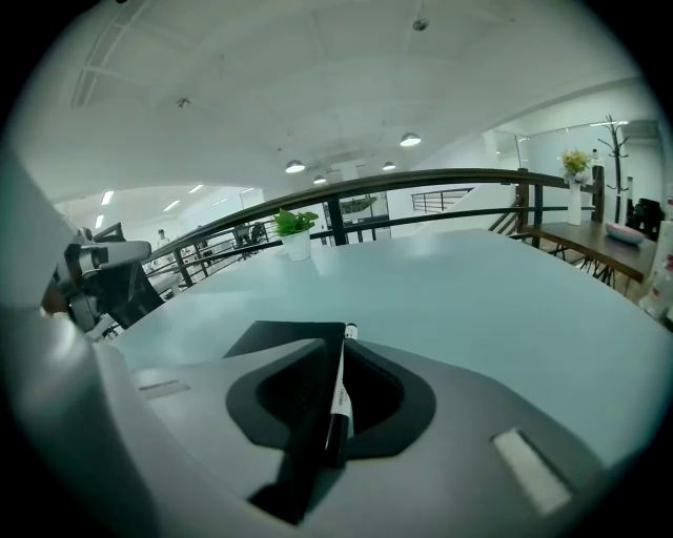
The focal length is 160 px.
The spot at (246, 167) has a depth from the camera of 3.54m.
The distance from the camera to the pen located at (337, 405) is 0.11m.
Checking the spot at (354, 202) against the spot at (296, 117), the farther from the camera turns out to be the spot at (354, 202).
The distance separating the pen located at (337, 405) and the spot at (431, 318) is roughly 0.16m.
